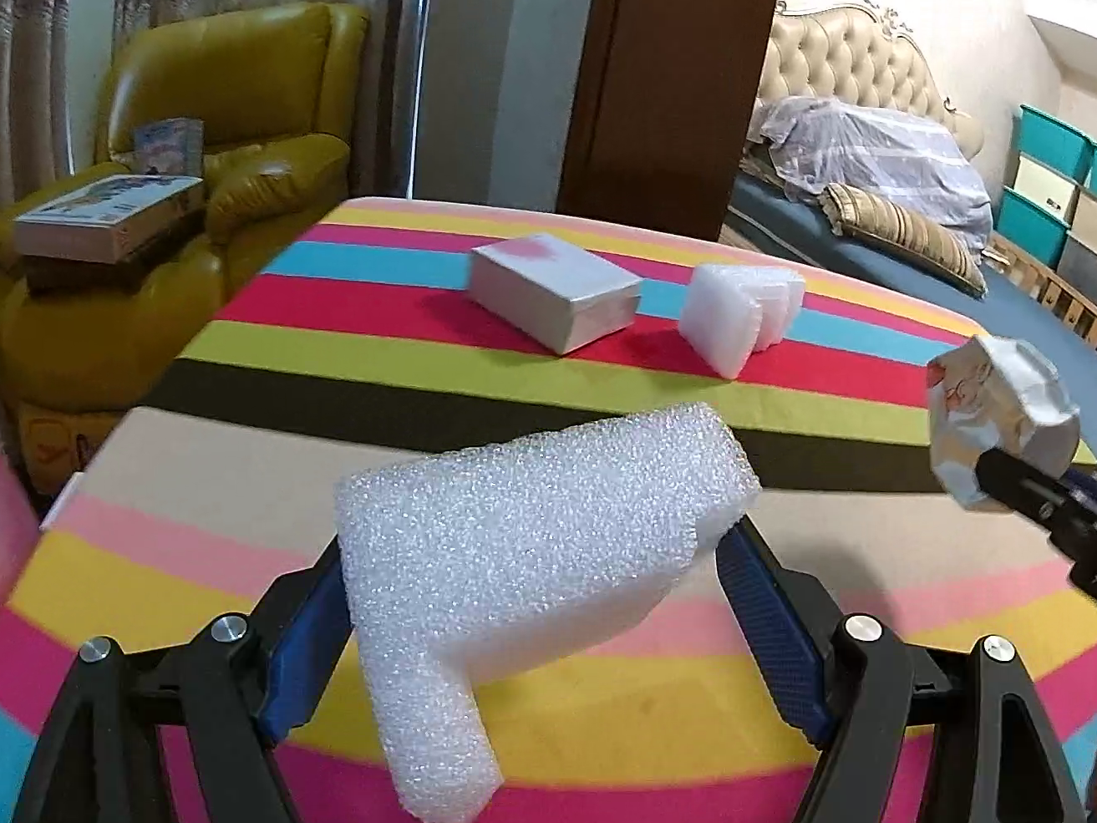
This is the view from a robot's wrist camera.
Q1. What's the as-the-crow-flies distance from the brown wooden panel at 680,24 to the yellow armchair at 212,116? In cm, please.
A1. Best guess: 120.0cm.

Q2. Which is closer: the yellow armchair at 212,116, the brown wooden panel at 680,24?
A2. It's the brown wooden panel.

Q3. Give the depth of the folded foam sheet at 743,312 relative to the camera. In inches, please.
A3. It's about 10.9in away.

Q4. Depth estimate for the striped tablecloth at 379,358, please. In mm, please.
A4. Approximately 268mm.

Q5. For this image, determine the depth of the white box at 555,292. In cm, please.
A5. Roughly 27.8cm.

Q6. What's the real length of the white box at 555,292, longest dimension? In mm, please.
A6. Around 105mm long.

